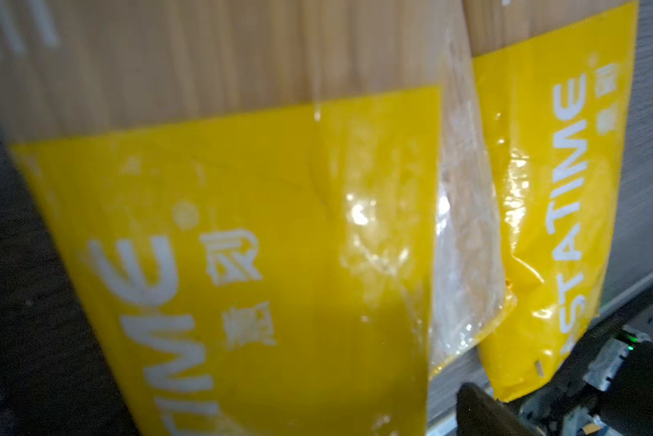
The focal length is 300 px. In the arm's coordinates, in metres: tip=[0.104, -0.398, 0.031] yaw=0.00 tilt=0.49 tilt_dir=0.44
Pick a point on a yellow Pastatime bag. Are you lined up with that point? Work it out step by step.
Yellow Pastatime bag: pixel (555, 82)
Where the gripper would land: (286, 367)
Error right in the image ≈ 0.081 m
Error up in the image ≈ 0.092 m
Image right, in the arm's axes = (cos(yaw), sin(yaw)) = (cos(0.00), sin(0.00)) = (1.000, 0.000)
Image up, in the arm's axes = (-sin(yaw), cos(yaw)) = (0.000, 1.000)
Move = error right · image right + error up · image up = 0.081 · (1.000, 0.000) + 0.092 · (0.000, 1.000) = (0.081, 0.092) m
Goal = tip + move = (0.104, -0.398) + (0.081, 0.092) = (0.185, -0.306) m
Length of the move = √(0.081² + 0.092²) = 0.123 m
Lined up (within 0.02 m)? 0.123 ≥ 0.02, so no
